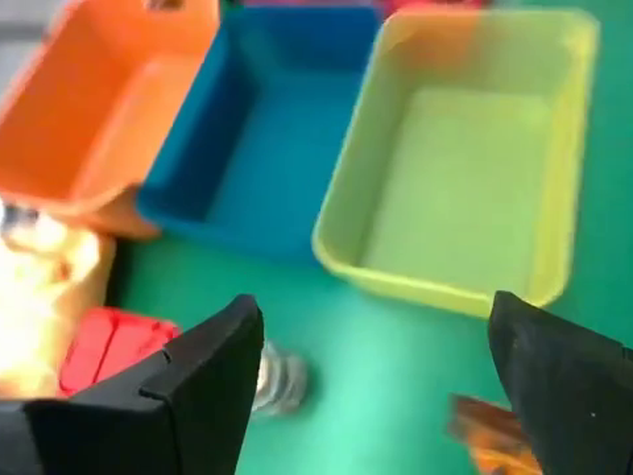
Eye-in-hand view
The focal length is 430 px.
Judging sizes from this photo as if everything were the same distance away, would you underestimate or overestimate the size of the tiny jar seen at (274, 378) relative to the brown packet seen at (483, 429)?
Underestimate.
Horizontally speaking, is the tiny jar seen at (274, 378) between the brown packet seen at (483, 429) and the left edge of the image?
Yes.
From the camera's view, is the claim 'the brown packet seen at (483, 429) is not right of the tiny jar seen at (274, 378)' mistaken?
Yes.
